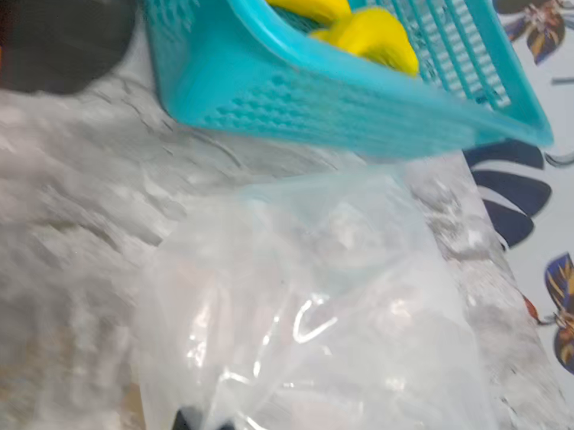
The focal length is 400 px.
I need to know: is the point at 245,12 nearer the camera than the point at 200,110 is? Return a boolean. True
Who's closer to the camera, the point at 167,41 or the point at 14,341? The point at 14,341
Estimate the distance between the camera and the point at 521,196. Give it in inches. 23.1 inches
Looking at this photo, what's the depth of the point at 324,150, in inches? 13.1 inches
Looking at this photo, what's the depth of the point at 116,234, in inches? 7.1 inches
